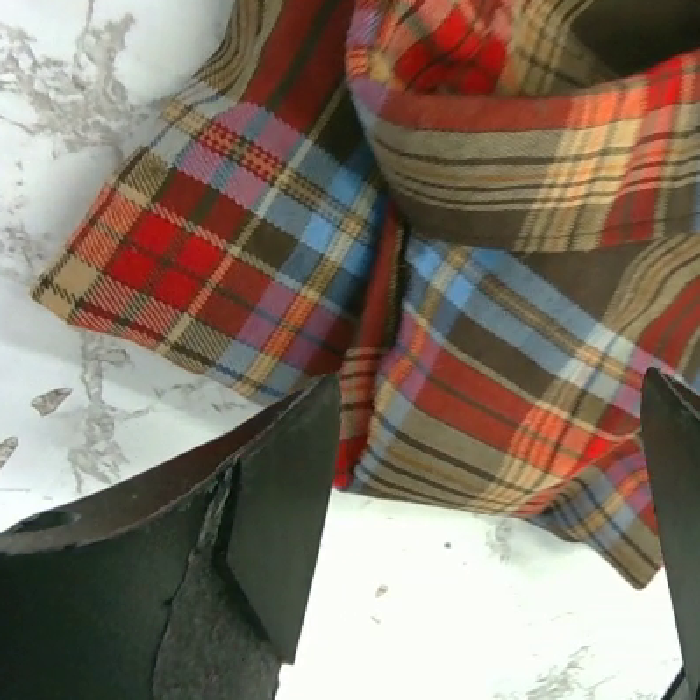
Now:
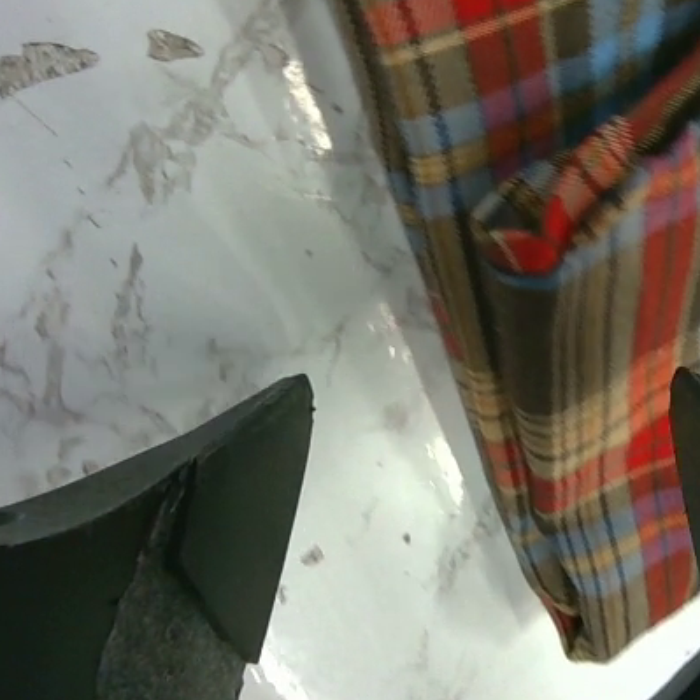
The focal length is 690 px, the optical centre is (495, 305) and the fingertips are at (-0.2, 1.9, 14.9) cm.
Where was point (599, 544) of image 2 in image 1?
[587, 512]
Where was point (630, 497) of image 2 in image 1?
[600, 470]
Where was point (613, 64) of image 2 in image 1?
[326, 232]
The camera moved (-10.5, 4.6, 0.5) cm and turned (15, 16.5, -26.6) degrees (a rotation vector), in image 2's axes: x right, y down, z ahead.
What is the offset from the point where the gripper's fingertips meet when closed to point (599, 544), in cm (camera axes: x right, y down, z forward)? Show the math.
In image 1: (587, 512)
Lens distortion: small
Corrected for the turn = (587, 512) rotated by (-15, -16.5, 26.6) degrees = (226, 708)
Disparity in x = 226 − 599 = -373 px
Pixels from centre = 226 − 495 = -269 px
Depth = (focal length × move right − pixels from centre × move ahead) / disparity = (690 × (-10.5) − (-269) × 0.5) / (-373) = (-7245 − (-134.5)) / (-373) = -7110.5 / (-373) = 19.1 cm
Right of the camera = (x − centre x) × depth / focal length = (599 − 495) × 19.1 / 690 = 2.9 cm
Down from the camera = (y − centre y) × depth / focal length = (544 − 305) × 19.1 / 690 = 6.6 cm
Offset = (right, down, depth) − fingertips = (2.9, 6.6, 19.1) − (-0.2, 1.9, 14.9) = (3.1, 4.7, 4.2) cm
Between the fingers? no
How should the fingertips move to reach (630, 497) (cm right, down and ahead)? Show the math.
In image 1: (600, 470)
Lens distortion: small
Corrected for the turn = (600, 470) rotated by (-15, -16.5, 26.6) degrees = (265, 663)
Disparity in x = 265 − 630 = -365 px
Pixels from centre = 265 − 495 = -230 px
Depth = (focal length × move right − pixels from centre × move ahead) / disparity = (690 × (-10.5) − (-230) × 0.5) / (-365) = (-7245 − (-115)) / (-365) = -7130 / (-365) = 19.5 cm
Right of the camera = (x − centre x) × depth / focal length = (630 − 495) × 19.5 / 690 = 3.8 cm
Down from the camera = (y − centre y) × depth / focal length = (497 − 305) × 19.5 / 690 = 5.4 cm
Offset = (right, down, depth) − fingertips = (3.8, 5.4, 19.5) − (-0.2, 1.9, 14.9) = (4.0, 3.5, 4.6) cm
Between the fingers? no
